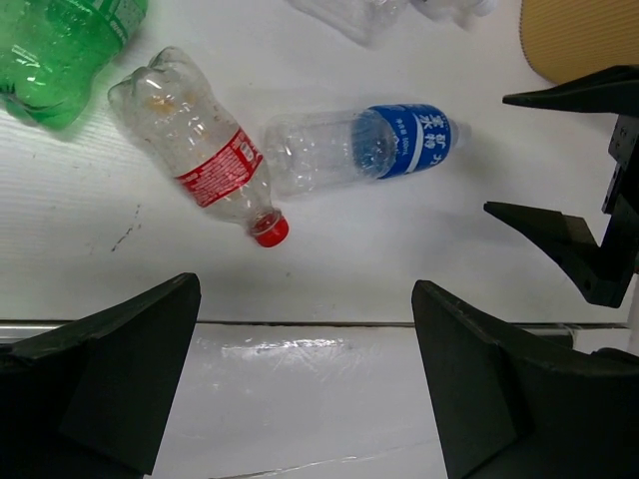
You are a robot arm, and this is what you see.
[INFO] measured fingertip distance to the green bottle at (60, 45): 19.4 cm
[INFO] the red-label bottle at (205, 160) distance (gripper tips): 15.1 cm
